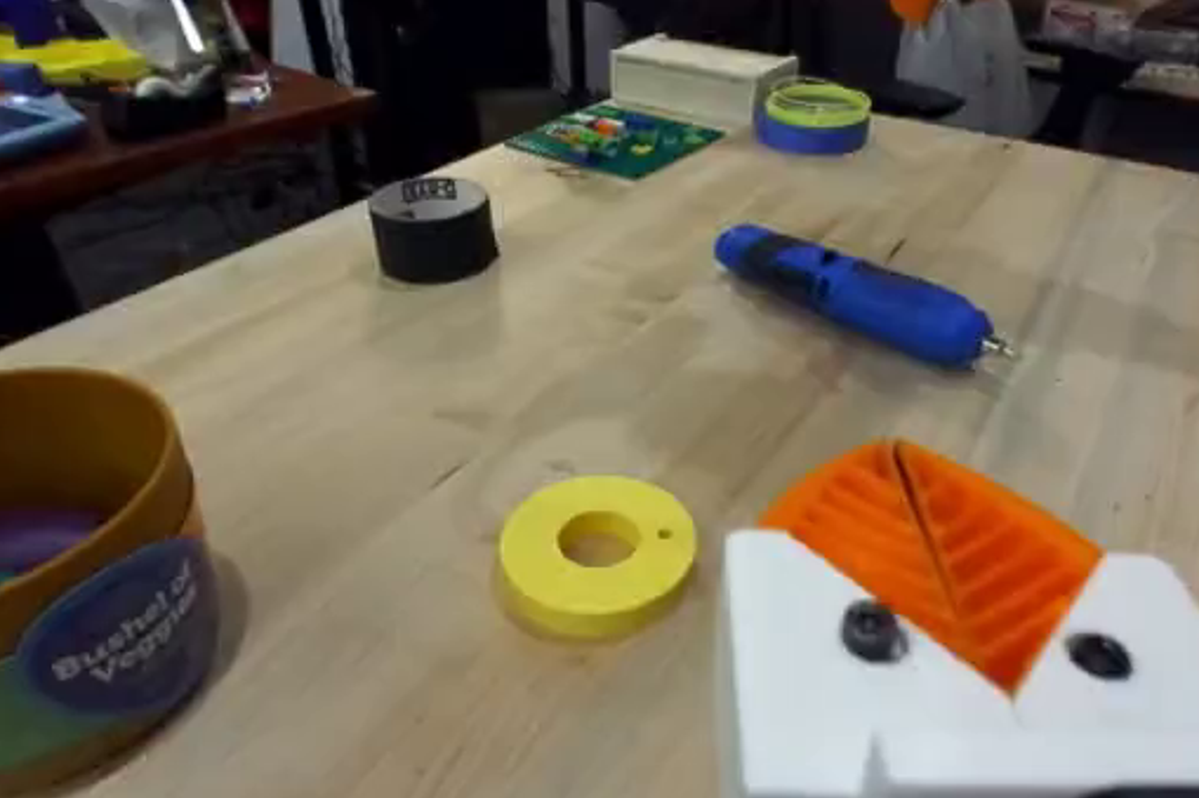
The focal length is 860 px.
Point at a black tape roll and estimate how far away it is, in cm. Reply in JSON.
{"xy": [427, 213], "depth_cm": 61.2}
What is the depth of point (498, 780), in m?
0.31
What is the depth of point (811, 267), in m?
0.57
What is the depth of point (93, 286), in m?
2.49
